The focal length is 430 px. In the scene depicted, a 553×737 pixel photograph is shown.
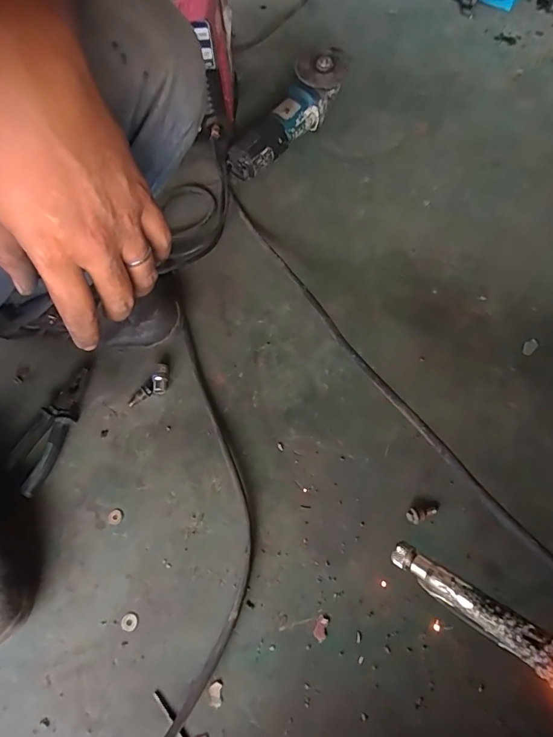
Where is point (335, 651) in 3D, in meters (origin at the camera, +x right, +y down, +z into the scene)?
(0.065, 0.311, 0.468)

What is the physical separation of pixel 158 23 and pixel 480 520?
0.57 m

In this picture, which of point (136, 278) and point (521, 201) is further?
point (521, 201)

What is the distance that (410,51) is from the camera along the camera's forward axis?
0.96 metres

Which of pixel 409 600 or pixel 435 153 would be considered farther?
pixel 435 153

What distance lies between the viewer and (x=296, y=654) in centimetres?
46.8

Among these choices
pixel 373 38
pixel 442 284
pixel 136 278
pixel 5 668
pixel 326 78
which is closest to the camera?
pixel 136 278

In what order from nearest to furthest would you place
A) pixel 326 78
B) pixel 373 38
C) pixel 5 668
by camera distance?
pixel 5 668
pixel 326 78
pixel 373 38

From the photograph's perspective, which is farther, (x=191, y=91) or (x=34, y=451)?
(x=34, y=451)

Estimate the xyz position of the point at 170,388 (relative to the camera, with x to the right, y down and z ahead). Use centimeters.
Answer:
(-15.0, 2.8, 60.3)

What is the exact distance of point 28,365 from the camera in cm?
63.7

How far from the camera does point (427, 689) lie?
1.478 feet

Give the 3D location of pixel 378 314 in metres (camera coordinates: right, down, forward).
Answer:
(0.152, -0.080, 0.633)

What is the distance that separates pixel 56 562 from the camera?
52.0 cm

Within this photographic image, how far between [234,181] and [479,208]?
1.371 ft

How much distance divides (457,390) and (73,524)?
53.1 cm

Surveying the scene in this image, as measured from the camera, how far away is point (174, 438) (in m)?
0.57

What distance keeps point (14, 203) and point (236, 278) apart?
467mm

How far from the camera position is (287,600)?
49.0cm

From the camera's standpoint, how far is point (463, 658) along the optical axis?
0.46 metres

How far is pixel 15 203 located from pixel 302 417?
0.43 metres

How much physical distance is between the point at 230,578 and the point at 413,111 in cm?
87.1

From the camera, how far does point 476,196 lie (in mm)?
709
